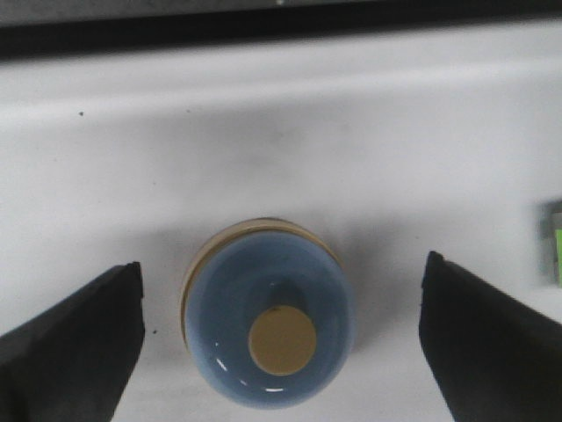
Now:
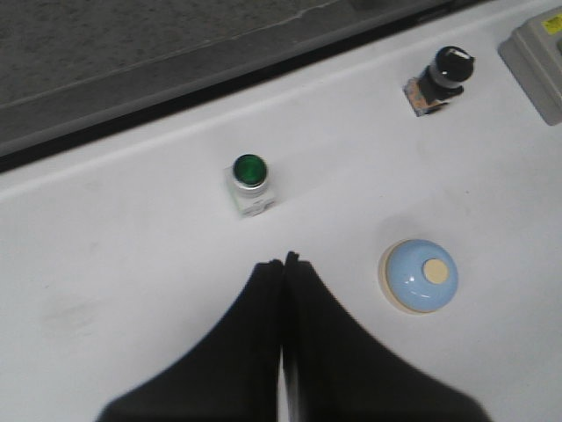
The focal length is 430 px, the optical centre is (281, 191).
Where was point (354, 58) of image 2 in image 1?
out of view
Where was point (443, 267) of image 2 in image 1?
out of view
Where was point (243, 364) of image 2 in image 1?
on the gripper
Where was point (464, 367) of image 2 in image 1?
out of view
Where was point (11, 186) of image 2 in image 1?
[135, 91]
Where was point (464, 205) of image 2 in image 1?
out of view
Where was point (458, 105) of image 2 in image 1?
out of view
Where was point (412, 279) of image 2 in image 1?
out of view
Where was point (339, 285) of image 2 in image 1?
out of view
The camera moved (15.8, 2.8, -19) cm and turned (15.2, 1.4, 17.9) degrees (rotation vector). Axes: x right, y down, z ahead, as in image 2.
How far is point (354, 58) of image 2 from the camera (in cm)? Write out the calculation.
Match in image 1: out of view, so can't triangulate
Depth ≈ 43.0 cm
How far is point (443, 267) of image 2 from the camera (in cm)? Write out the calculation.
Match in image 1: out of view, so can't triangulate
Depth ≈ 33.5 cm
